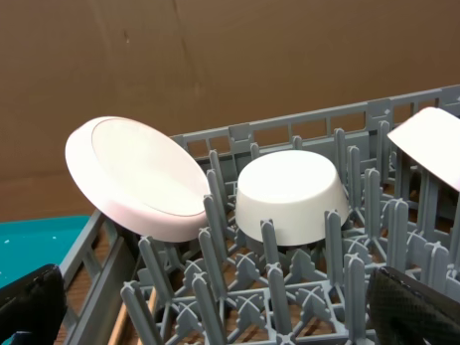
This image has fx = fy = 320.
1. Hey, is the hand aimed at the white bowl at [289, 184] to within about 4 centimetres? (yes/no)
No.
2. Find the depth of the white bowl at [289, 184]. Use centimetres.
30.9
